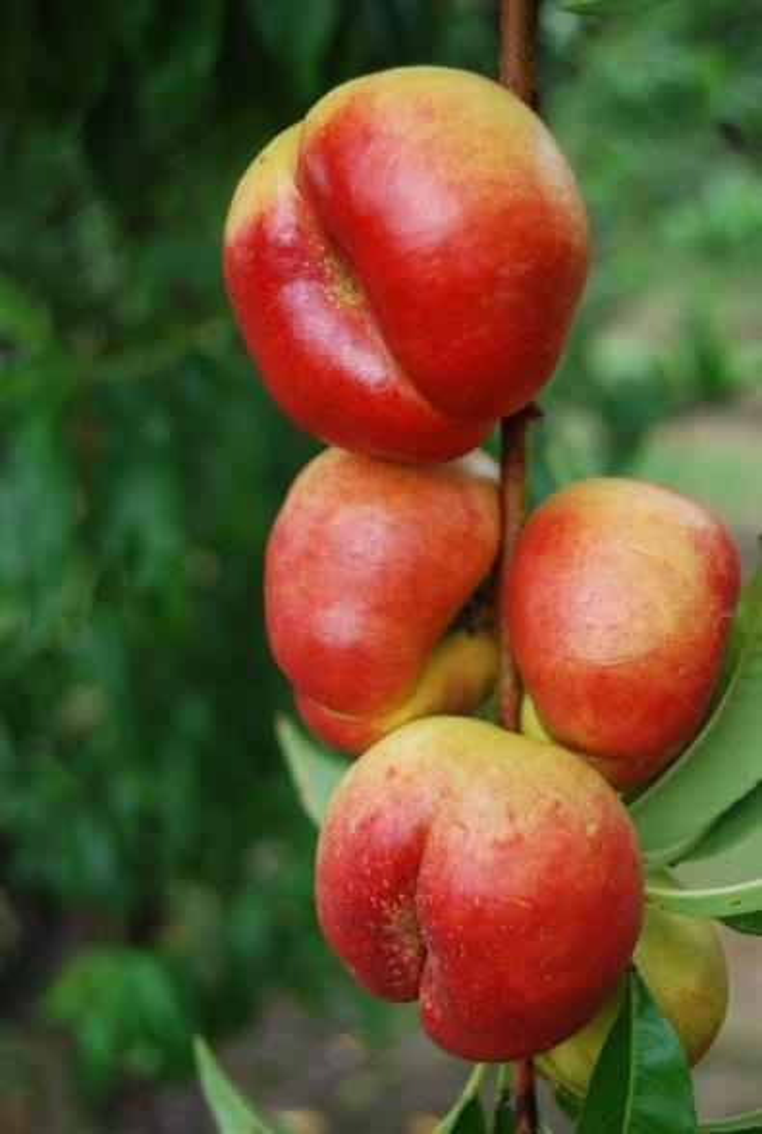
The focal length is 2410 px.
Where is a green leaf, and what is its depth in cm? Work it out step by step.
Position in the image: (309, 768)
Edge pixels: (284, 716), (325, 812)
Size in the image = √((325 − 284)² + (812 − 716)²) = 104 px
Real size ≈ 2.2 cm
Depth = focal length × real size ÷ size in the image = 2410 × 2.2 ÷ 104 = 51.0 cm
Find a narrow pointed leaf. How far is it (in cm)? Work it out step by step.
Position in the image: (639, 1075)
Edge pixels: (637, 1133), (641, 980)
Size in the image = √((641 − 637)² + (1133 − 980)²) = 153 px
Real size ≈ 2.7 cm
Depth = focal length × real size ÷ size in the image = 2410 × 2.7 ÷ 153 = 42.5 cm
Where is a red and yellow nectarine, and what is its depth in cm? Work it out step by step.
Position in the image: (406, 261)
Edge pixels: (359, 450), (456, 72)
Size in the image = √((456 − 359)² + (450 − 72)²) = 390 px
Real size ≈ 6.7 cm
Depth = focal length × real size ÷ size in the image = 2410 × 6.7 ÷ 390 = 41.4 cm
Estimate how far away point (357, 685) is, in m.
0.445
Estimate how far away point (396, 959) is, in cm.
43.0
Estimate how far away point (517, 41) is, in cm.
42.9
